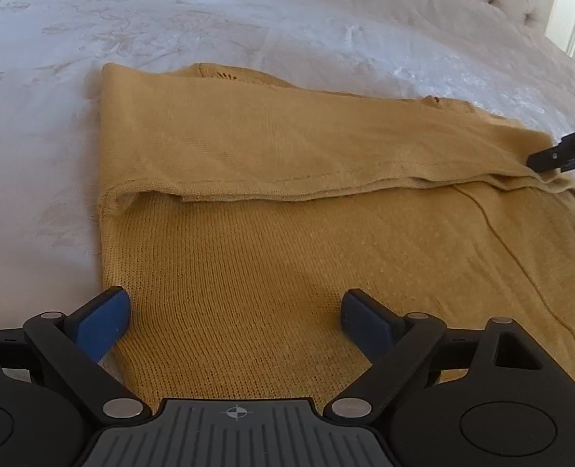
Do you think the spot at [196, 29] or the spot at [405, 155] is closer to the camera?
spot at [405, 155]
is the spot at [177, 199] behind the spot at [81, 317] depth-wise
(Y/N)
Y
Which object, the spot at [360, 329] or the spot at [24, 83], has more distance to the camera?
spot at [24, 83]
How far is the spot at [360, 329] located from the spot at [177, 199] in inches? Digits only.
3.8
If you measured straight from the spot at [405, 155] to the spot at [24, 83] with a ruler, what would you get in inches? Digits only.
10.4
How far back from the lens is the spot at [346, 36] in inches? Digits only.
18.3
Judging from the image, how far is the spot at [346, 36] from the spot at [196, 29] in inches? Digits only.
8.6
